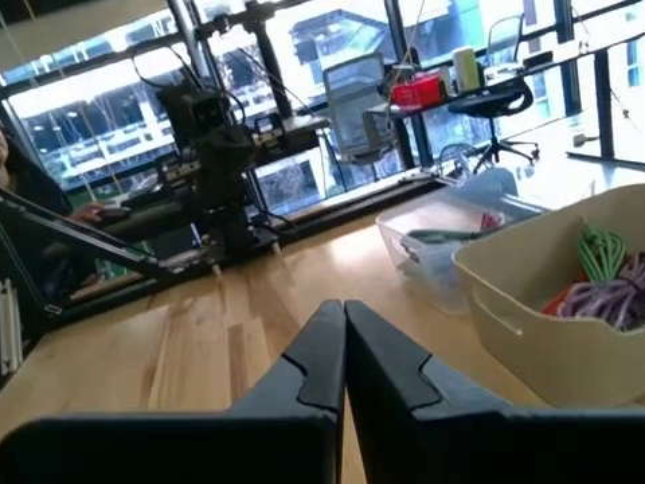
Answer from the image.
- Compared with point (x=526, y=343), is point (x=152, y=338) farther from the camera? (Y/N)
- Y
- what depth is point (x=465, y=374) at
- 13.9 inches
- Estimate the camera's range to point (x=298, y=125).
- 45.2 inches
- how about point (x=488, y=131), is it farther than 210 inches from the camera
(Y/N)
- N
- Work out how far point (x=526, y=343) is from point (x=585, y=217).
- 6.3 inches
- Which of point (x=585, y=217) and point (x=616, y=300) is the camera farther from?
- point (x=585, y=217)
